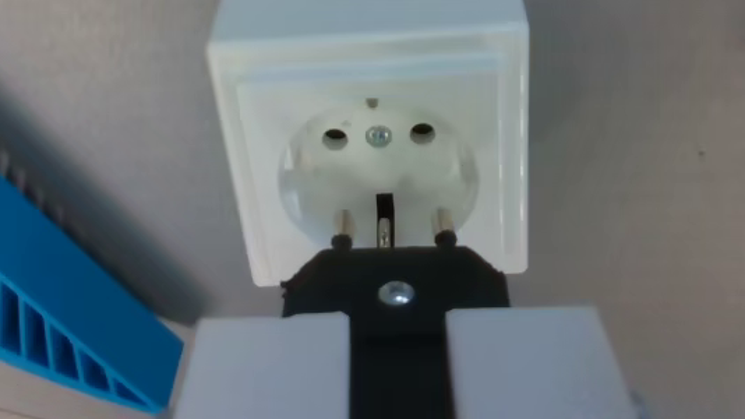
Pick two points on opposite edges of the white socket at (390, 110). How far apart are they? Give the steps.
Physical size ~ 5.9 cm
Edges: (222, 119), (526, 103)
Size in pixels = sqrt((526 - 222)**2 + (119 - 103)**2) = 304 px
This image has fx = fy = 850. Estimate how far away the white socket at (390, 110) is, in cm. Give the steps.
Distance = focal length * physical size / size in pixels = 850 * 5.9 / 304 = 16.5 cm
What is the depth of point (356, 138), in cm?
18.4
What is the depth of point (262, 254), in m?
0.18
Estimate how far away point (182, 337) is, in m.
0.26
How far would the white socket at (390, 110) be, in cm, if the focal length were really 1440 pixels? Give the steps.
Distance = focal length * physical size / size in pixels = 1440 * 5.9 / 304 = 27.9 cm
